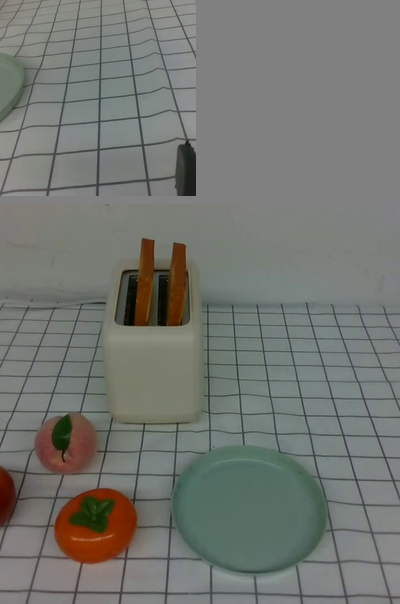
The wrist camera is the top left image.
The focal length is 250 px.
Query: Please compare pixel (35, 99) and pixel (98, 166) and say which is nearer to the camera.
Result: pixel (98, 166)
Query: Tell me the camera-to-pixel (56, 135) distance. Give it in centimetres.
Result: 29.1
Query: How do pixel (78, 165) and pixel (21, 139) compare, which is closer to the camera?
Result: pixel (78, 165)
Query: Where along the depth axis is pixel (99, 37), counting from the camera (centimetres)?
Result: 44.0
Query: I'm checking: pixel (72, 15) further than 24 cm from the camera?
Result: Yes
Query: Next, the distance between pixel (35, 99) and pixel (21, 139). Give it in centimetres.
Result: 6.7
